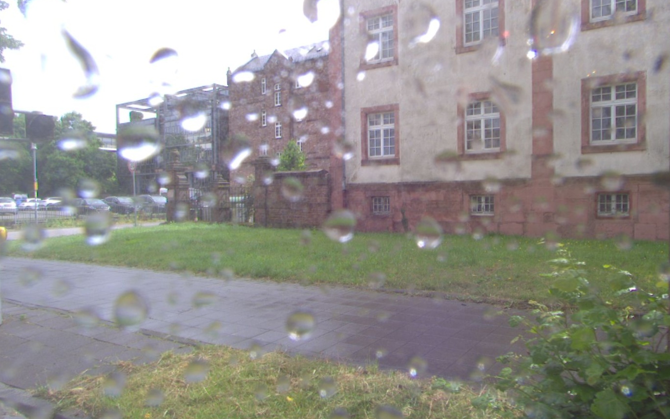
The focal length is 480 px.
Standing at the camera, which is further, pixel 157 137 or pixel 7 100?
pixel 157 137

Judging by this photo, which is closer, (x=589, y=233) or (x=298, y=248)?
(x=298, y=248)

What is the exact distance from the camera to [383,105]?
16938 millimetres

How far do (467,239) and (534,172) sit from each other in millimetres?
3233

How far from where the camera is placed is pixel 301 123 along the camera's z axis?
59.9 metres

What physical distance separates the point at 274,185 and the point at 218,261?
1067cm

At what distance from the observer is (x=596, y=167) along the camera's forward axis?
12767mm

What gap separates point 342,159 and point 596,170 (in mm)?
8751

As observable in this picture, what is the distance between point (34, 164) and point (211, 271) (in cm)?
8636

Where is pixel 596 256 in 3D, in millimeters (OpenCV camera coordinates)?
(4592, 802, 8060)

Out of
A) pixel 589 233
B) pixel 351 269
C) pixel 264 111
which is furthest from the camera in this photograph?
pixel 264 111

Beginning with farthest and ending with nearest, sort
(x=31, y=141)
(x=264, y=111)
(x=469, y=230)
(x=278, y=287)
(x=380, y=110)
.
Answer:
(x=264, y=111)
(x=380, y=110)
(x=469, y=230)
(x=278, y=287)
(x=31, y=141)

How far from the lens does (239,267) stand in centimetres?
881

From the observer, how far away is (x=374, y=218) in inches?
676

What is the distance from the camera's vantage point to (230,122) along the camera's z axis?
68.0m

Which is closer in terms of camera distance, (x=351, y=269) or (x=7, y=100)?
(x=7, y=100)

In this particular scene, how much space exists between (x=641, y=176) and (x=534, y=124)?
320 cm

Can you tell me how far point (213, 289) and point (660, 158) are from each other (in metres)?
11.5

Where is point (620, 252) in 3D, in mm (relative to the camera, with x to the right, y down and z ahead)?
(5452, 795, 8723)

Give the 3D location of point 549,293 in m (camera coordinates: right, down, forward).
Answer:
(2.65, 0.99, 5.72)

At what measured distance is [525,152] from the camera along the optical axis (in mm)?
13934

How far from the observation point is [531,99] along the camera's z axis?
1381cm

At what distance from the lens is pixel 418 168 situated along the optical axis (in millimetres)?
16120
